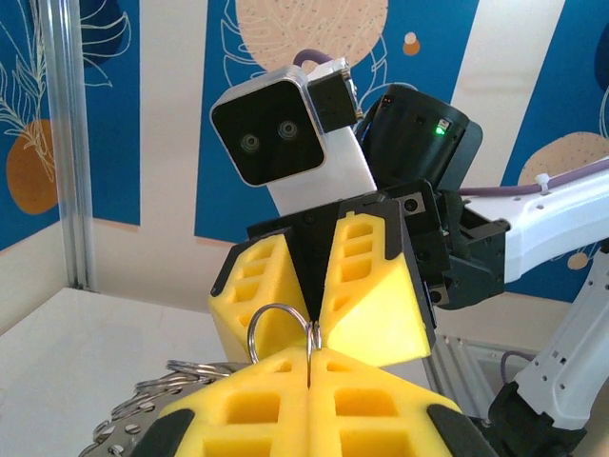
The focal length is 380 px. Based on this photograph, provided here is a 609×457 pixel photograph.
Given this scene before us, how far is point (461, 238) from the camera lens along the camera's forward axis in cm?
26.2

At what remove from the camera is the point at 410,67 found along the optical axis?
1.983 feet

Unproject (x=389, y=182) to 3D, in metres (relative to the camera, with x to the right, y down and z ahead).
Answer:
(0.052, -0.028, 0.232)

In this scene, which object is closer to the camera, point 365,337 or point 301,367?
point 301,367

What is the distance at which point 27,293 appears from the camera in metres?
0.656

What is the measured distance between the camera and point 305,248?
181mm

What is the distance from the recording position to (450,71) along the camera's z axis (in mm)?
602

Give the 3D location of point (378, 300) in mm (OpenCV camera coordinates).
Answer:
(21, 21, 108)

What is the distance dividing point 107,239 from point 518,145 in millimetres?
797

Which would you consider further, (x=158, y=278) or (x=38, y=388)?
(x=158, y=278)

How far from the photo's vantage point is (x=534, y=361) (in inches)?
16.95

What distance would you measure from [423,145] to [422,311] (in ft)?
0.433

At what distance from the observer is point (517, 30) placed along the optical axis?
22.59 inches

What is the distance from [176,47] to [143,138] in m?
0.172

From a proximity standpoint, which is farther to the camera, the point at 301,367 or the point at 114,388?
the point at 114,388

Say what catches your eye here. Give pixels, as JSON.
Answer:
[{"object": "keyring", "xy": [274, 327]}]

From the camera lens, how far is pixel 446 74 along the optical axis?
1.980 feet

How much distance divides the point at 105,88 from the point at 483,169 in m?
0.681
